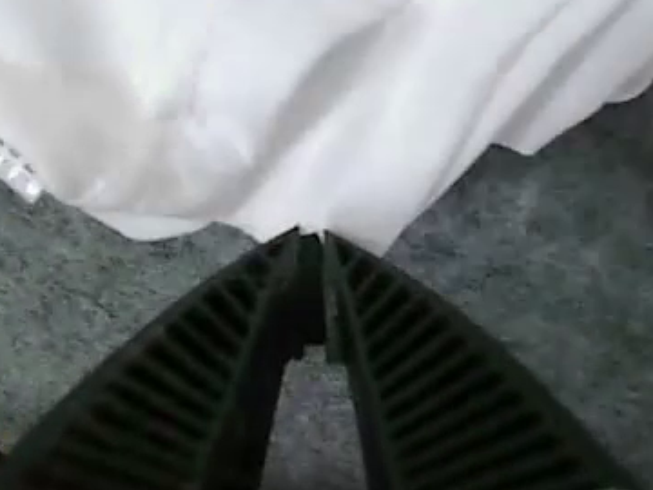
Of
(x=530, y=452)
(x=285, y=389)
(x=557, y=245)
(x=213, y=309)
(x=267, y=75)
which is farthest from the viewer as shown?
(x=285, y=389)

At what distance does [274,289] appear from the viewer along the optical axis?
0.385 feet

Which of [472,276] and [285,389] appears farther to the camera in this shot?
[285,389]

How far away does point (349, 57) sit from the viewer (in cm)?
13.4

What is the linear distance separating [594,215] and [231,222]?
71 mm

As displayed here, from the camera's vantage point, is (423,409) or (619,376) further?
(619,376)

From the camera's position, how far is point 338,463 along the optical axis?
22.6 cm

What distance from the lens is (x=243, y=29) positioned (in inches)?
5.32

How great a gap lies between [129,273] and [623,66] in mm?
120

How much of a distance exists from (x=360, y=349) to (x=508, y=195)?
6.1 centimetres

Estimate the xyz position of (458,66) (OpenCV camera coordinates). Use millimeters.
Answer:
(21, -28, 128)

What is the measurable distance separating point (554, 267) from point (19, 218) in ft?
0.391

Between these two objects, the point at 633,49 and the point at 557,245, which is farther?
the point at 557,245

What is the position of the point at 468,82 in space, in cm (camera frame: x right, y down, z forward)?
(2.3, -2.6, 12.8)

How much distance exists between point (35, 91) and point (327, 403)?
4.12 inches

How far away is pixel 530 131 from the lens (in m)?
0.135

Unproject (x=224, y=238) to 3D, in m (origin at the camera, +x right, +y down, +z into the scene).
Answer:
(-0.022, -0.001, 0.179)

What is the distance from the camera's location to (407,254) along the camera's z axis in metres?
0.171

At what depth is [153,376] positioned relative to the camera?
0.100 m

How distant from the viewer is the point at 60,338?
21.7cm

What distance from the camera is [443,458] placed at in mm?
89

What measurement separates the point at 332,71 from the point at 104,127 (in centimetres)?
4.6

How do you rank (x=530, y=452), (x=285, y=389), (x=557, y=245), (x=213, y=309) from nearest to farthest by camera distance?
(x=530, y=452) → (x=213, y=309) → (x=557, y=245) → (x=285, y=389)
